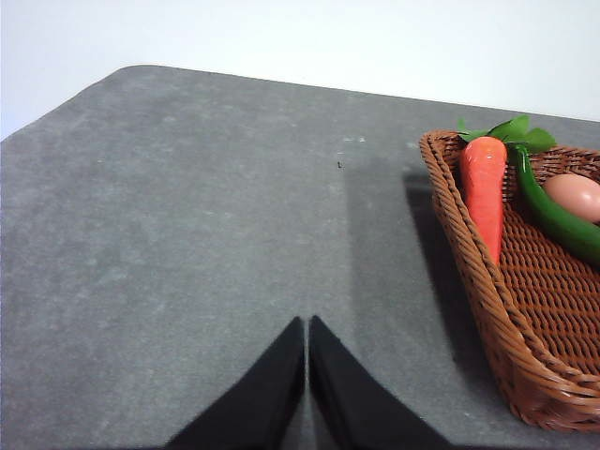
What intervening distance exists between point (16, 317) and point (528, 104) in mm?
758

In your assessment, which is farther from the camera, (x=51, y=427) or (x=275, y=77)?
(x=275, y=77)

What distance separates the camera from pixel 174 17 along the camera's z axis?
0.650 metres

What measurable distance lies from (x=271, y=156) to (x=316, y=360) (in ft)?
1.298

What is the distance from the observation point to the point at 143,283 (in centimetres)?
29.4

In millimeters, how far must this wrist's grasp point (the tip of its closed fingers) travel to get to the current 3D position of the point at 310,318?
165

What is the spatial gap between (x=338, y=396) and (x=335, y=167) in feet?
1.331

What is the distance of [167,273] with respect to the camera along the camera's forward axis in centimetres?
30.5

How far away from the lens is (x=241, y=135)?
513 mm

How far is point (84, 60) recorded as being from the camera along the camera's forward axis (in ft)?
2.257

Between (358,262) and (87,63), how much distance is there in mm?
603

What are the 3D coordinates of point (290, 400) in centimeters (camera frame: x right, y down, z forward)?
(-0.4, 3.8, 9.3)

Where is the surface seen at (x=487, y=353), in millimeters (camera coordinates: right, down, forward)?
(111, 79, 264)

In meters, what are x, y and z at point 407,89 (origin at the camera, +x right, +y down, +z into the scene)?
(0.166, -0.226, 0.707)

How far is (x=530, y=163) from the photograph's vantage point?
0.412m

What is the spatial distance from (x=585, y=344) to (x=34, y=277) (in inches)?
14.38

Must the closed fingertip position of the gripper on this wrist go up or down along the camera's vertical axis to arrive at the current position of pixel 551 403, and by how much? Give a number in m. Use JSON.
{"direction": "down", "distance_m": 0.052}

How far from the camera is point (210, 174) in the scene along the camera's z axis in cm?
42.7

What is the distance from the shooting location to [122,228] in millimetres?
341

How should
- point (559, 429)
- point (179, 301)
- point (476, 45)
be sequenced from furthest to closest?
point (476, 45) → point (179, 301) → point (559, 429)

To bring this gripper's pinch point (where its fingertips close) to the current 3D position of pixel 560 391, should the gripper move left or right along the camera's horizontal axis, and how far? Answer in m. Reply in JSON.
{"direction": "right", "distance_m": 0.108}

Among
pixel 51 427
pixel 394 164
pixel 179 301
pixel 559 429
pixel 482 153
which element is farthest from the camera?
pixel 394 164

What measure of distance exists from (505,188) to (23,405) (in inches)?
16.05

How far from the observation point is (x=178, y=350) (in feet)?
0.830

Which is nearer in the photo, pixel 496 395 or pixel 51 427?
pixel 51 427

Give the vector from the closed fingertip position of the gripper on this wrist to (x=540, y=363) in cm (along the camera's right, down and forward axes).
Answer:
(10.4, 3.2, 6.9)

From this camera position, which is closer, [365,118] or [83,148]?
[83,148]
